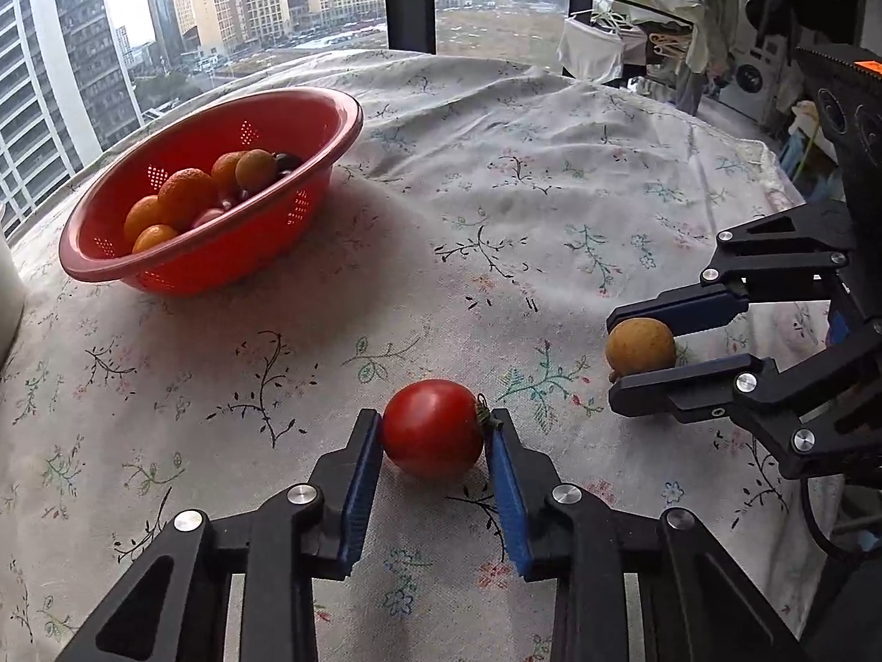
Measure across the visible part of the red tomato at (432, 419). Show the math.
Actual size ~ 3.3 cm
Opposite edges: (432, 379), (432, 479)
Size in pixels = 479 - 379 = 100 px
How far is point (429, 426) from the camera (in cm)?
11.5
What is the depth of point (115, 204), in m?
0.208
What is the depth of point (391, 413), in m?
0.124
